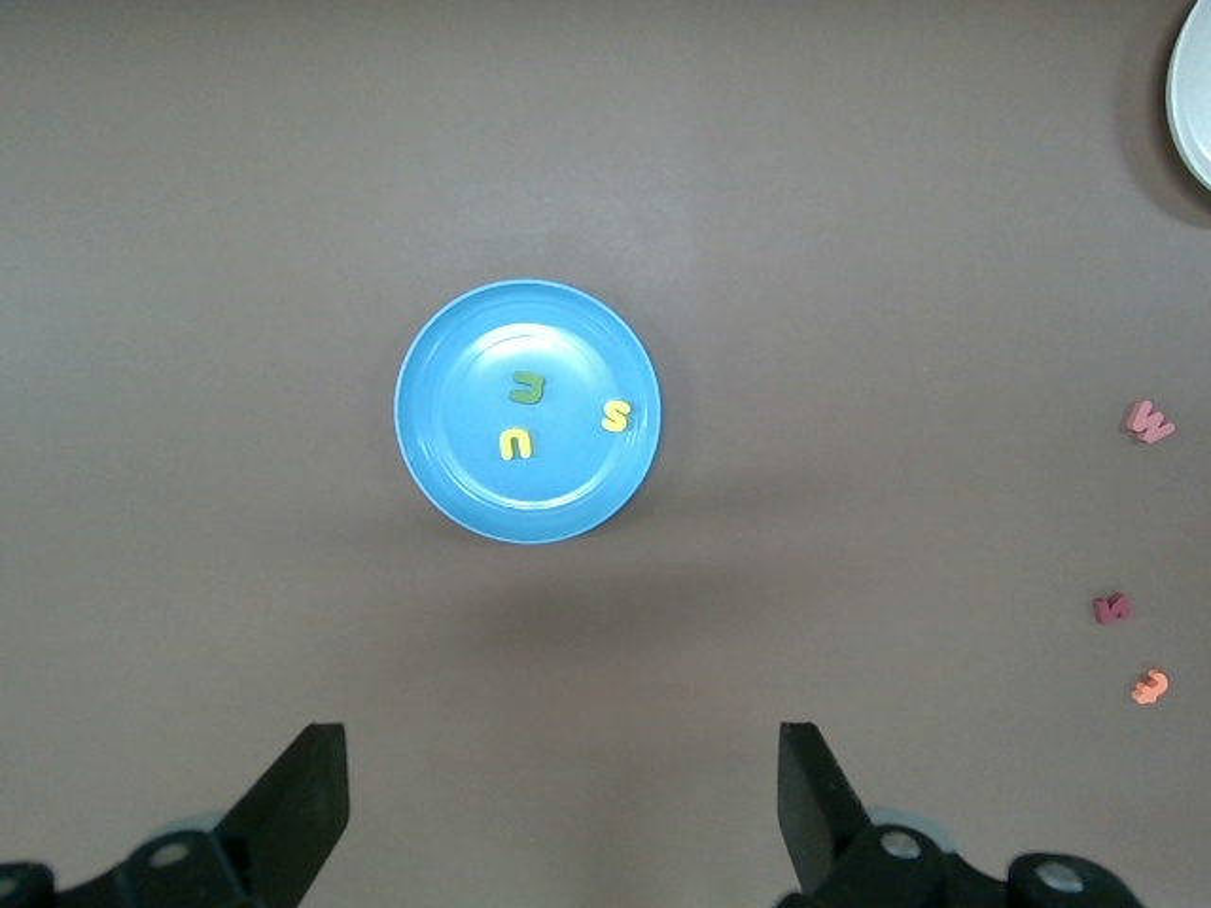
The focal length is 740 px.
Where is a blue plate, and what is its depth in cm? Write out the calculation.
Location: (453, 434)
Endpoints: (394, 412), (661, 412)
Apparent span = 661 − 394 = 267 px
Real span ≈ 19.9 cm
Depth = focal length × real span ÷ apparent span = 740 × 19.9 ÷ 267 = 55.2 cm
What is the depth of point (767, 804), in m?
0.627
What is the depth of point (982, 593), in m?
0.605
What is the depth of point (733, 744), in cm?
61.7
